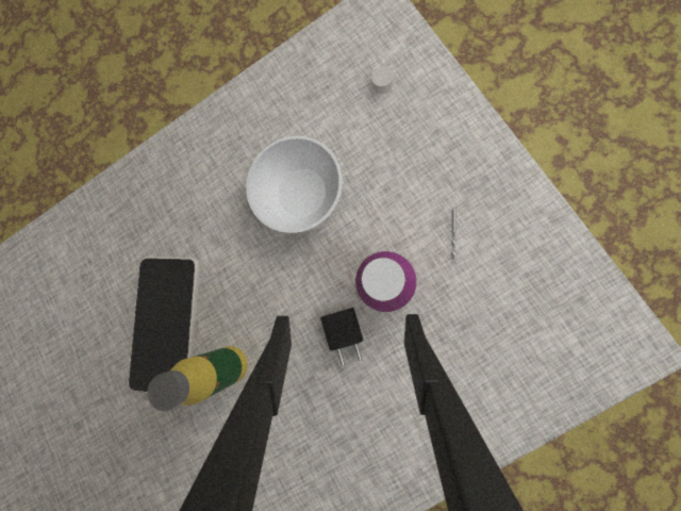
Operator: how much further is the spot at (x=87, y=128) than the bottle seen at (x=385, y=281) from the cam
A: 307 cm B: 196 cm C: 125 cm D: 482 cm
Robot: C: 125 cm
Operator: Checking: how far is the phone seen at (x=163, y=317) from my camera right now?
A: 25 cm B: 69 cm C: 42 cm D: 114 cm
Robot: C: 42 cm
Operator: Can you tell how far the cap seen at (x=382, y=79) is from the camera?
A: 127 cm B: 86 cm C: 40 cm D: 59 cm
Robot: C: 40 cm
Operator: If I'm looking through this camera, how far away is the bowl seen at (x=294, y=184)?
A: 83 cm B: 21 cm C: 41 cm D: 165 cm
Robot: C: 41 cm
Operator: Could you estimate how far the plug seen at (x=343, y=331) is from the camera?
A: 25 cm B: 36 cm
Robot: B: 36 cm
